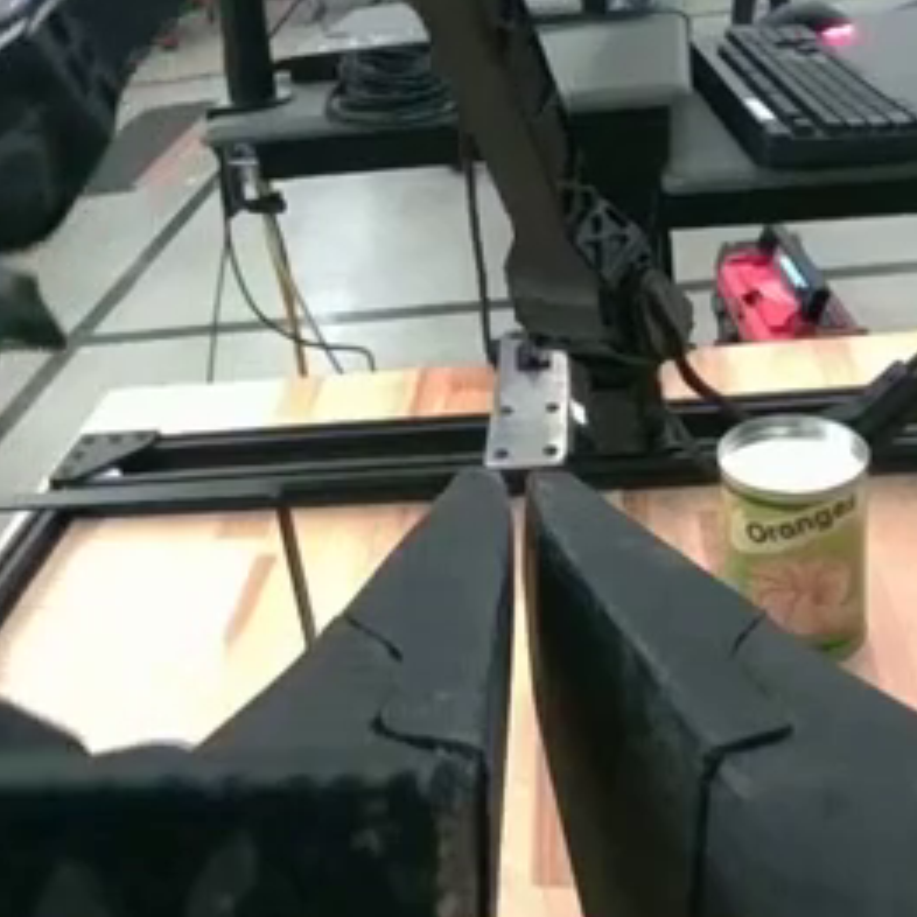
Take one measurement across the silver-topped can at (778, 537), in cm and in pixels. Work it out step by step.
Real size ≈ 6.3 cm
Endpoints: (719, 537), (862, 537)
Size in pixels = 862 - 719 = 143 px
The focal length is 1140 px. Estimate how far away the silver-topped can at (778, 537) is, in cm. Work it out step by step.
Depth = focal length · real size / size in pixels = 1140 · 6.3 / 143 = 50.2 cm
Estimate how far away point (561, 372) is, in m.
0.777
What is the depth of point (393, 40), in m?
1.111
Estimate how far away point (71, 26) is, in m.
0.350
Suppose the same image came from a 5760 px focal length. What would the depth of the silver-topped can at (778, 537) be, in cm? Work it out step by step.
Depth = focal length · real size / size in pixels = 5760 · 6.3 / 143 = 253.8 cm
